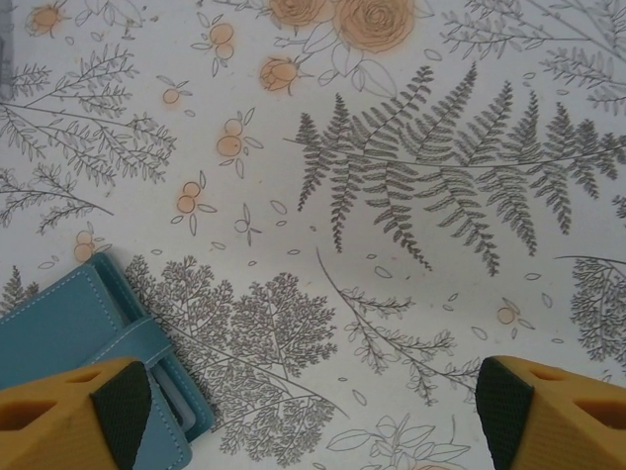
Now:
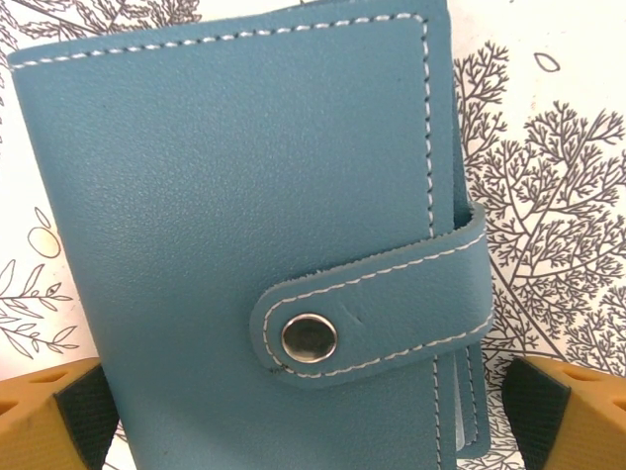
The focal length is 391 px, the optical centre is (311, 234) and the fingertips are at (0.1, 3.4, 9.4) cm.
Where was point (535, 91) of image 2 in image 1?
[158, 262]
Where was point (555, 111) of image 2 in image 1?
[168, 265]
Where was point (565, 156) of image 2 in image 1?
[181, 278]
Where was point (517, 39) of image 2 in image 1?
[143, 250]
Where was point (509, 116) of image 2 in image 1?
[154, 274]
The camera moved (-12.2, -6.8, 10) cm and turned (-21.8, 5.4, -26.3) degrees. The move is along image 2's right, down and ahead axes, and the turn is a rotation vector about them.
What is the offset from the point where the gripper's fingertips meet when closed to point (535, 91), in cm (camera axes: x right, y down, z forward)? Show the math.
In image 1: (158, 262)
Lens distortion: small
With the camera's turn undone = (158, 262) rotated by (21.8, -5.4, 26.3) degrees = (140, 20)
Shift in x = 140 - 535 = -395 px
Pixels from centre = 140 - 311 = -171 px
Depth = (focal length * move right - pixels from centre * move ahead) / shift = (391 * (-12.2) - (-171) * 10) / (-395) = (-4770.2 - (-1710)) / (-395) = -3060.2 / (-395) = 7.7 cm
Right of the camera = (x - centre x) * depth / focal length = (535 - 311) * 7.7 / 391 = 4.4 cm
Down from the camera = (y - centre y) * depth / focal length = (91 - 234) * 7.7 / 391 = -2.8 cm
Offset = (right, down, depth) - fingertips = (4.4, -2.8, 7.7) - (0.1, 3.4, 9.4) = (4.3, -6.2, -1.7) cm
Between the fingers? no
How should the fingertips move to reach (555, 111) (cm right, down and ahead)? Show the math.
In image 1: (168, 265)
Lens distortion: small
With the camera's turn undone = (168, 265) rotated by (21.8, -5.4, 26.3) degrees = (150, 30)
Shift in x = 150 - 555 = -405 px
Pixels from centre = 150 - 311 = -161 px
Depth = (focal length * move right - pixels from centre * move ahead) / shift = (391 * (-12.2) - (-161) * 10) / (-405) = (-4770.2 - (-1610)) / (-405) = -3160.2 / (-405) = 7.8 cm
Right of the camera = (x - centre x) * depth / focal length = (555 - 311) * 7.8 / 391 = 4.9 cm
Down from the camera = (y - centre y) * depth / focal length = (111 - 234) * 7.8 / 391 = -2.5 cm
Offset = (right, down, depth) - fingertips = (4.9, -2.5, 7.8) - (0.1, 3.4, 9.4) = (4.8, -5.9, -1.6) cm
Between the fingers? no
